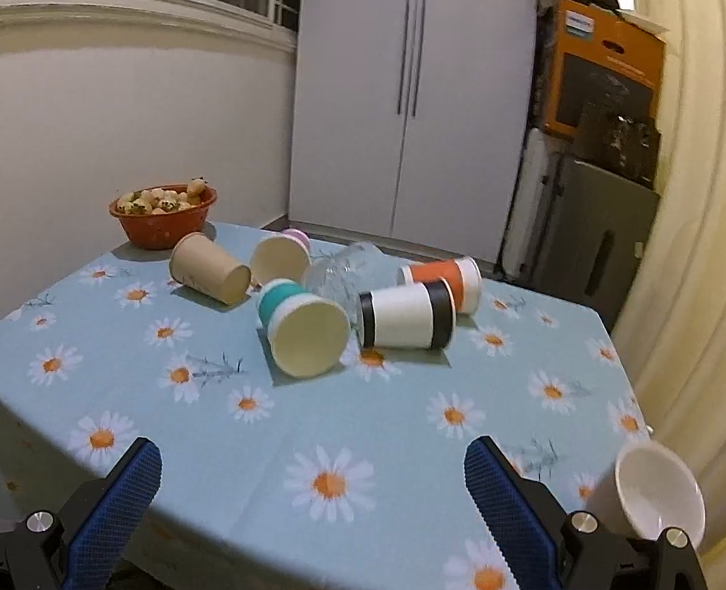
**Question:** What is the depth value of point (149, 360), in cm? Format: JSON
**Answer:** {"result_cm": 33.3}

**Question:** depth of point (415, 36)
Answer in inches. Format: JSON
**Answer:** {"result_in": 53.0}

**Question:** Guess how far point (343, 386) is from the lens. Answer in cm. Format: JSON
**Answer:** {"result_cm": 34.5}

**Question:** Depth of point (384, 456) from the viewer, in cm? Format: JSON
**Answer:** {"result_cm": 27.9}

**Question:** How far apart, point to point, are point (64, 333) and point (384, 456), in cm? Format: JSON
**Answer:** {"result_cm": 37.2}

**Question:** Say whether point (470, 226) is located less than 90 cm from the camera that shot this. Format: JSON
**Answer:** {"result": false}

